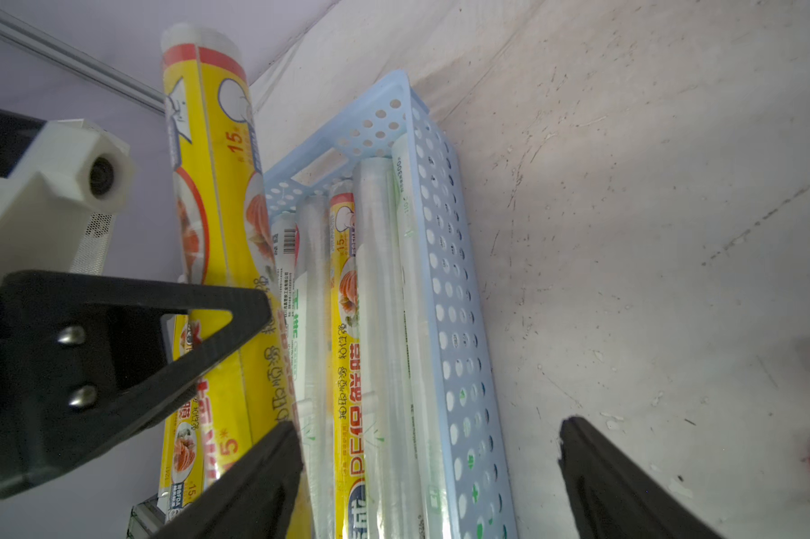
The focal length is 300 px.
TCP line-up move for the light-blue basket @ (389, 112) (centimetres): 3.2 left and 8.0 up
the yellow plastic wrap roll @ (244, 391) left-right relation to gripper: left
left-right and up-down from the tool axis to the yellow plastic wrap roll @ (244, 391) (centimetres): 9.0 left and 3.1 down
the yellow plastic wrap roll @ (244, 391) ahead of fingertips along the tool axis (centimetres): 4.3
